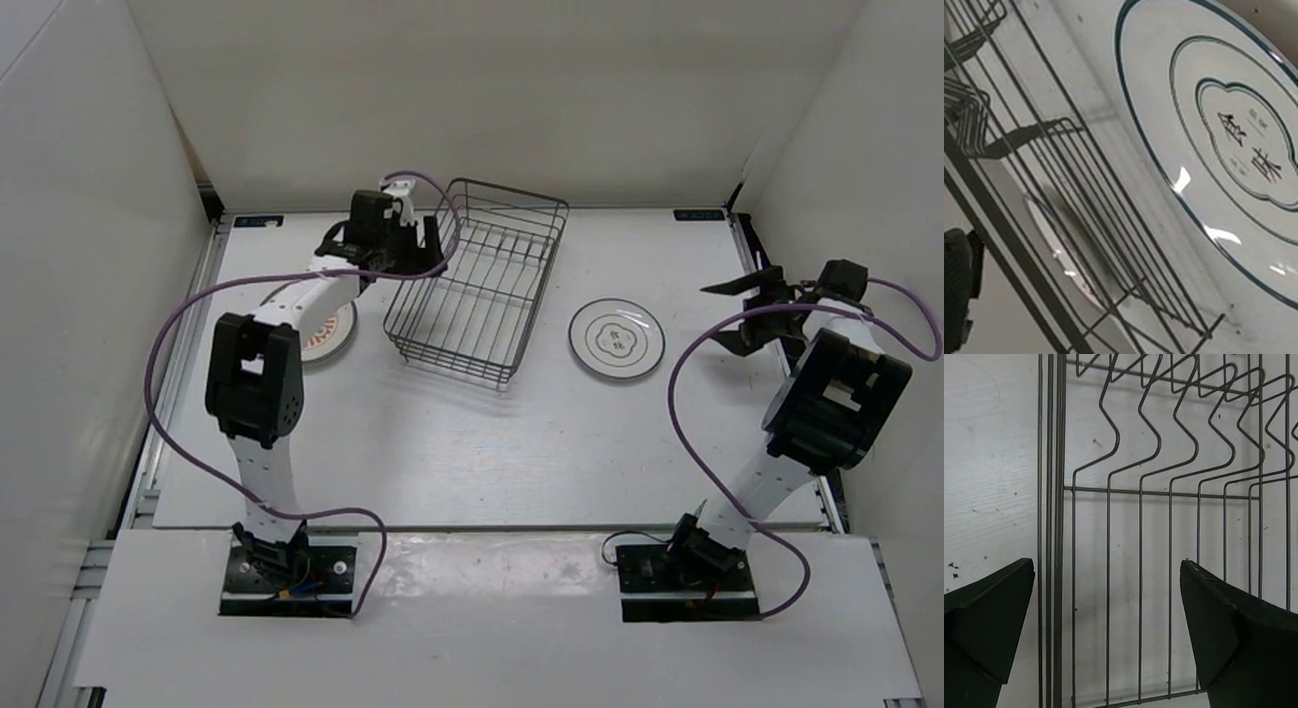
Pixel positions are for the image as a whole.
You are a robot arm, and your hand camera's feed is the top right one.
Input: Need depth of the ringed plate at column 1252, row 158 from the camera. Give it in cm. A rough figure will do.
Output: approx. 30 centimeters
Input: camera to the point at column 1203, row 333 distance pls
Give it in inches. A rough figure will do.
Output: approx. 21 inches
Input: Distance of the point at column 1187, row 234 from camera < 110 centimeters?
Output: yes
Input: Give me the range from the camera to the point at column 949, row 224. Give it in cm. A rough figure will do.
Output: approx. 113 centimeters
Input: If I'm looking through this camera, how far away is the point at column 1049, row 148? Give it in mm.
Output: approx. 708 millimeters
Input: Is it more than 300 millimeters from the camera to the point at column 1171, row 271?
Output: yes
